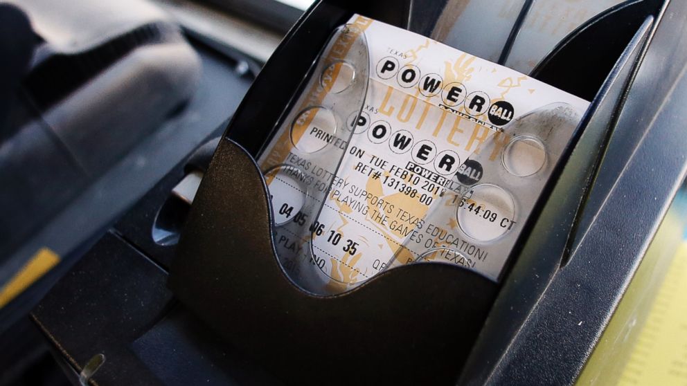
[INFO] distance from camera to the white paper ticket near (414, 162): 23.3 cm
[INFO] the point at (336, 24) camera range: 25.8 cm
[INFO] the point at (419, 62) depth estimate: 23.9 cm
